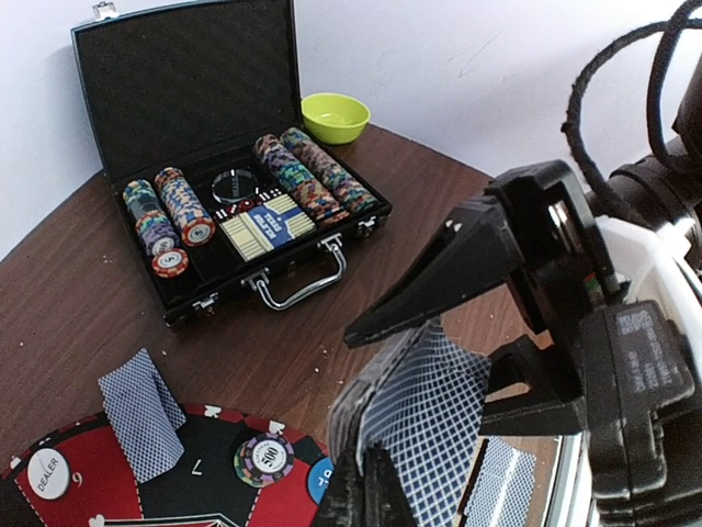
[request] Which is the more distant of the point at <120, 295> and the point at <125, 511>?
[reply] point at <120, 295>
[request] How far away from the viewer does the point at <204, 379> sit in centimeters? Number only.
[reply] 31.3
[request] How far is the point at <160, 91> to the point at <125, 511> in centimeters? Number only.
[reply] 45.0
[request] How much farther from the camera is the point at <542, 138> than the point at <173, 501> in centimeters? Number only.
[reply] 32.7
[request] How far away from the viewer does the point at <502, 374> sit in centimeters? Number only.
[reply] 16.0
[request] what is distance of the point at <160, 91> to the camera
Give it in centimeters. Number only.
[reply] 37.1
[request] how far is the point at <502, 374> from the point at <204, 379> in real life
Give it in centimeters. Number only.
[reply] 26.6
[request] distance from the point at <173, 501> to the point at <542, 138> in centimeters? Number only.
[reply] 71.4
